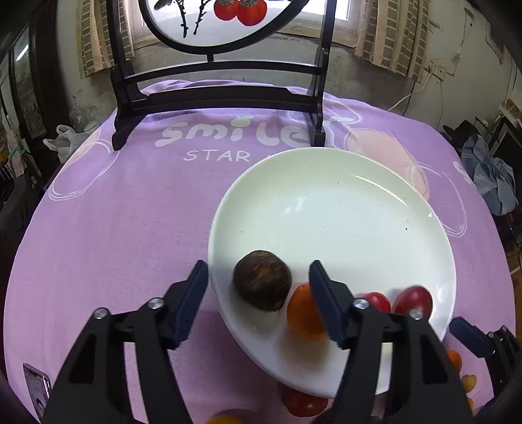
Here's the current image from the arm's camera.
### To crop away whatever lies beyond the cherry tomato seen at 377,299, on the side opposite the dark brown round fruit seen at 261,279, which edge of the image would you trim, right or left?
right

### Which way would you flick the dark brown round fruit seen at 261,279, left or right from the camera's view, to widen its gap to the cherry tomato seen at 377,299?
left

